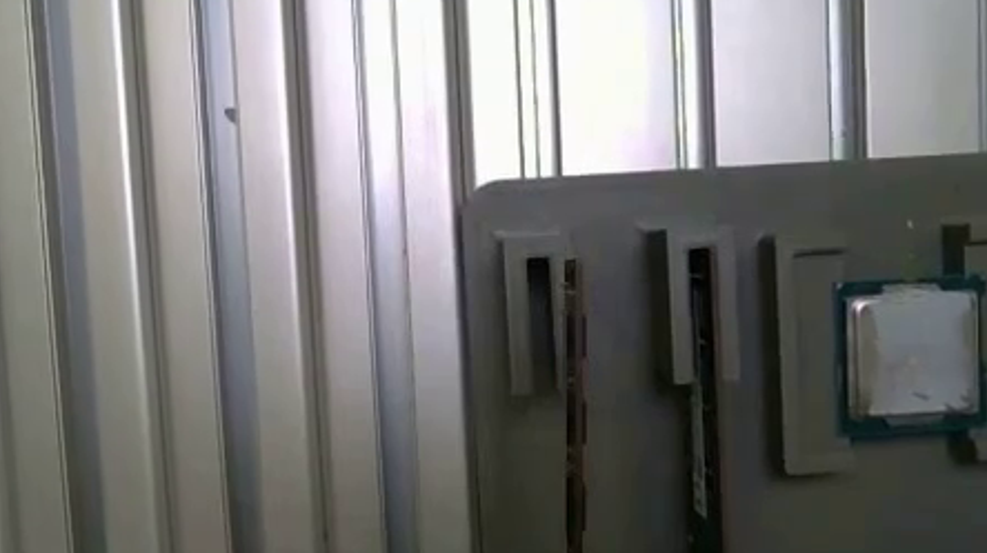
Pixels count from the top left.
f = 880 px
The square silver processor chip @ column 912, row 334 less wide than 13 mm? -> no
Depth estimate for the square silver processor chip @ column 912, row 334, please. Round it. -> It's about 20 cm away.
